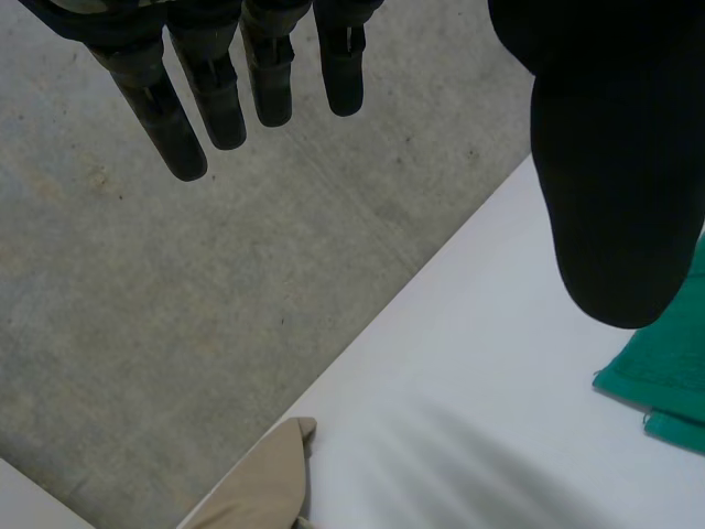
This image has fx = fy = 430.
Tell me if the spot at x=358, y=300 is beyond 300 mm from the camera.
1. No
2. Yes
2. Yes
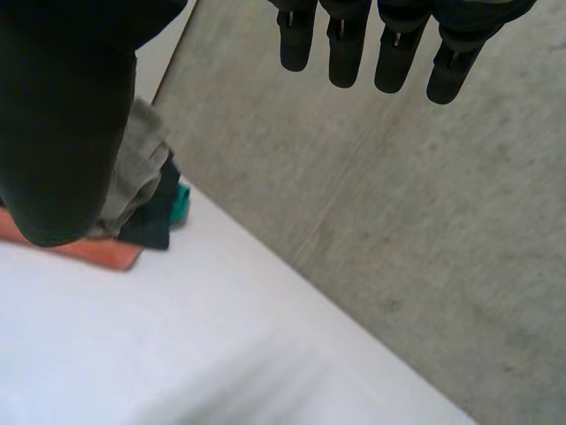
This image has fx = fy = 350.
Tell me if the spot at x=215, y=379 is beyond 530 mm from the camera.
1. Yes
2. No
2. No
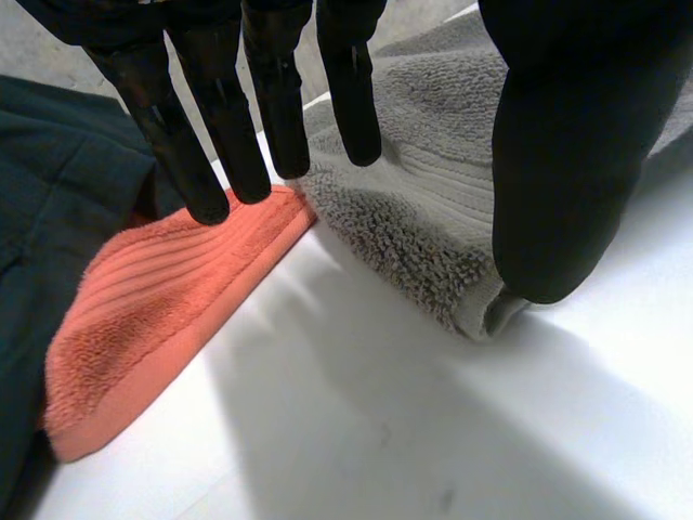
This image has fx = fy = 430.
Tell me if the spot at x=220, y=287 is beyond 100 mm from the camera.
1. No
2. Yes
2. Yes
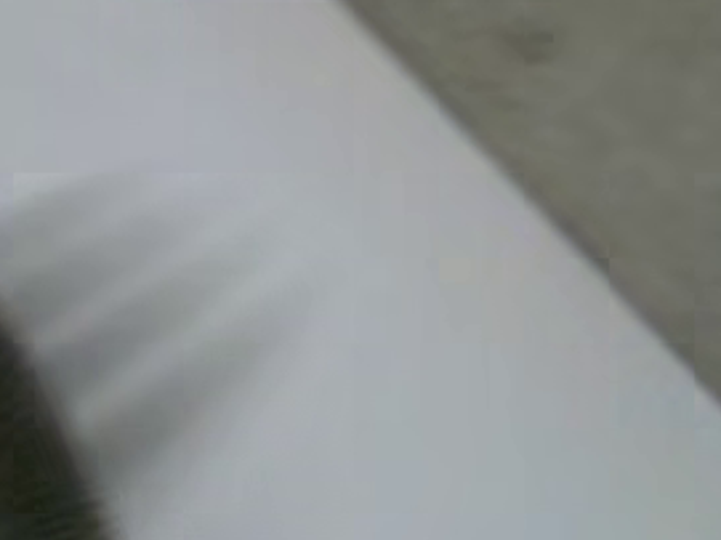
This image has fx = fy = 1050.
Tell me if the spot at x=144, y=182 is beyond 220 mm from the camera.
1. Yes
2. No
1. Yes
